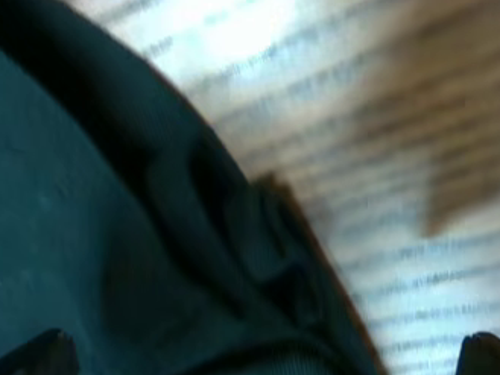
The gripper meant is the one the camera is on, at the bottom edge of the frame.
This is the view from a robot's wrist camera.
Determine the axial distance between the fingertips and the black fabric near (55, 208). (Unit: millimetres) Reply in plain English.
Around 39mm forward.
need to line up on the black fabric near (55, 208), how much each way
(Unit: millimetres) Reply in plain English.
54mm to the left and 12mm up, then it's aligned.
